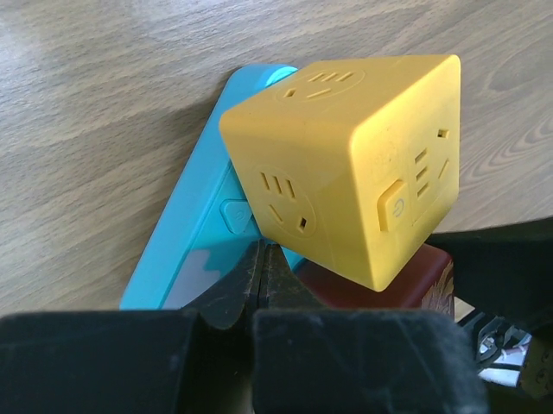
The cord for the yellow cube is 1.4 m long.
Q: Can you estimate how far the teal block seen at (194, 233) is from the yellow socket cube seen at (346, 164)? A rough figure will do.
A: about 3 inches
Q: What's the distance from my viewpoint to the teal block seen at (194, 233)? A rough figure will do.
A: about 5 inches
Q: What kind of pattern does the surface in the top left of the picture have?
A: It has a wood-grain pattern of brown and grey streaks.
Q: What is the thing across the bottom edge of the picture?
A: It is part of the black gripper.
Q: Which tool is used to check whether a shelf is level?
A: A spirit level
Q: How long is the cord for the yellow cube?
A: 1.4 m
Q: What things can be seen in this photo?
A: Yellow socket cube, light blue object, dark red object, black gripper, cables, wood-grain surface
